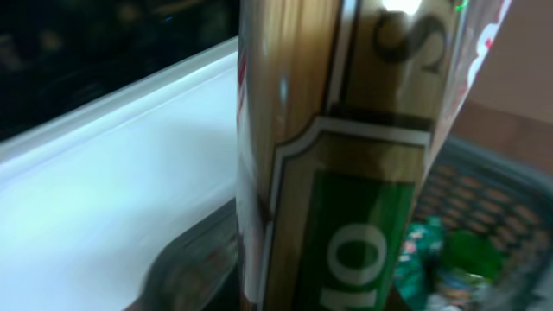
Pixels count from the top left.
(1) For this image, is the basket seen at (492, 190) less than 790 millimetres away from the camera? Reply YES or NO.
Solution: YES
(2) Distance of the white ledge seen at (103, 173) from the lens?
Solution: 427 millimetres
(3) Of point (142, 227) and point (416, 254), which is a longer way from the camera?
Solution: Point (142, 227)
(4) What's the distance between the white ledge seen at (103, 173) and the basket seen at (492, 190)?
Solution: 556 millimetres
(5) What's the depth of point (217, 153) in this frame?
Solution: 561 millimetres
